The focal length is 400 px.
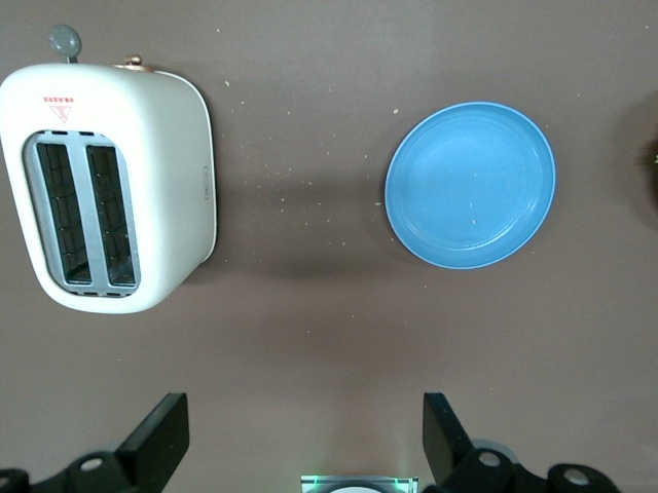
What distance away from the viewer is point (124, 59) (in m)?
0.447

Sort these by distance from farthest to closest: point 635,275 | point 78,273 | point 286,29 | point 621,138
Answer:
point 635,275 → point 621,138 → point 286,29 → point 78,273

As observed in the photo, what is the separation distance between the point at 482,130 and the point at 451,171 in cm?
5.6

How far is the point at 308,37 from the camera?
1.429 ft

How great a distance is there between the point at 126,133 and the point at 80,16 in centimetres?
22.8

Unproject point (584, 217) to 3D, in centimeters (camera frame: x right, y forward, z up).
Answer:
(31.8, 49.8, 4.3)

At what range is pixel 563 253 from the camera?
1.690 ft

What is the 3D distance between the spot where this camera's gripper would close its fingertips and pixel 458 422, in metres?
0.065

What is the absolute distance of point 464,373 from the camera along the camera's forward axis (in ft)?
1.914

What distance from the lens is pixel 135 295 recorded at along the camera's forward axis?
368 mm

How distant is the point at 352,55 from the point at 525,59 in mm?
193

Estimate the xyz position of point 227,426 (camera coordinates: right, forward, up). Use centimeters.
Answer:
(-16.7, 63.1, -28.0)

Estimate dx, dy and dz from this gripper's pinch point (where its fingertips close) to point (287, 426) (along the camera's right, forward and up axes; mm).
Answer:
(-61, 464, -216)

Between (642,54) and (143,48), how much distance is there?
0.551 meters

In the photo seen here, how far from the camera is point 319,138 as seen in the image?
0.473 metres

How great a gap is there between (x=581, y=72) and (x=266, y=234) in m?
0.412

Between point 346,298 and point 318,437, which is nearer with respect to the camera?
point 346,298

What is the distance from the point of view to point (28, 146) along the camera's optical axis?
0.326 meters

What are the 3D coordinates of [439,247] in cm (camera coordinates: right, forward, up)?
(13.6, 50.6, 0.5)

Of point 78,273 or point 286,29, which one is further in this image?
point 286,29

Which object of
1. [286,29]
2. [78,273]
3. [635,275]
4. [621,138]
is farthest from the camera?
[635,275]

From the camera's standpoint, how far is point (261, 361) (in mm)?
586

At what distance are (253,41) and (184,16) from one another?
7.8 cm

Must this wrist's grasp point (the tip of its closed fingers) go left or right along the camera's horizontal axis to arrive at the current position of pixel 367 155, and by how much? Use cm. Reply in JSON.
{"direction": "right", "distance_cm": 5.3}

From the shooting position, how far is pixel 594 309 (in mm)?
542

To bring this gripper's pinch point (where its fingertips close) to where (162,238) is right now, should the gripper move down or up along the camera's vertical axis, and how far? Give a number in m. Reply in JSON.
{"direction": "up", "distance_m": 0.073}

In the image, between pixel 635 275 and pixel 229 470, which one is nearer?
pixel 635 275
